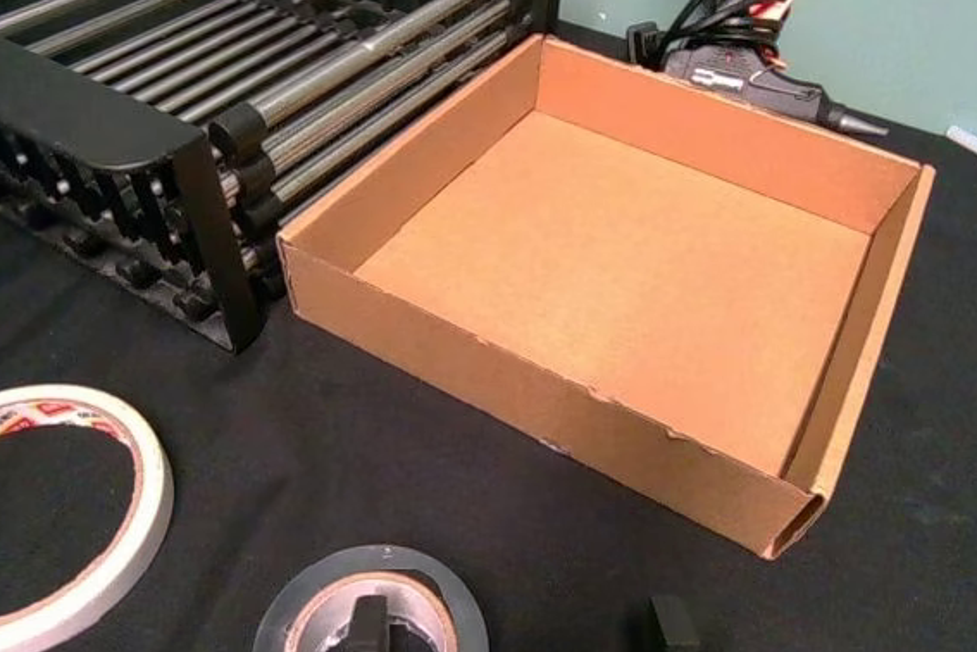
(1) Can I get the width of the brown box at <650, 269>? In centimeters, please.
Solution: 20.1 centimeters
